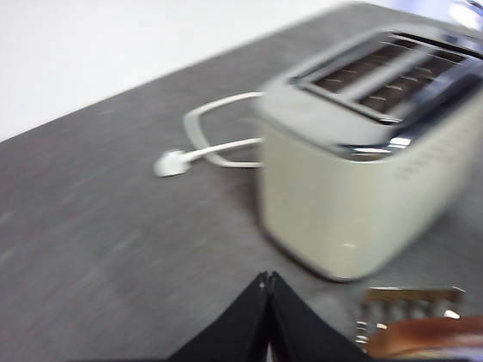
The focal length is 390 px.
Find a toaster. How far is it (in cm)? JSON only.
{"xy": [371, 128], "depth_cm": 29.9}
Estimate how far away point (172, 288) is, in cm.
41.9
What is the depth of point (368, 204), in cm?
32.1
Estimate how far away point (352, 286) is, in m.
0.409
